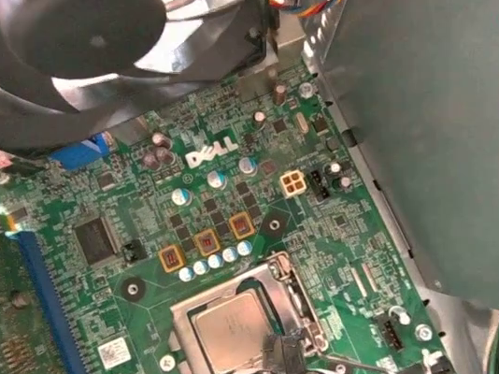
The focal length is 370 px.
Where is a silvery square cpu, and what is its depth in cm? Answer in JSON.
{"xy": [235, 332], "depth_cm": 17.0}
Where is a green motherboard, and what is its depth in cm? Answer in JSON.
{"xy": [193, 210], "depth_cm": 18.2}
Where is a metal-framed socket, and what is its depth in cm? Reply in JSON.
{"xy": [287, 290], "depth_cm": 17.3}
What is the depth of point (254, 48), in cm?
12.6
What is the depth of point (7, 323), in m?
0.141
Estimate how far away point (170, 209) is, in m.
0.182
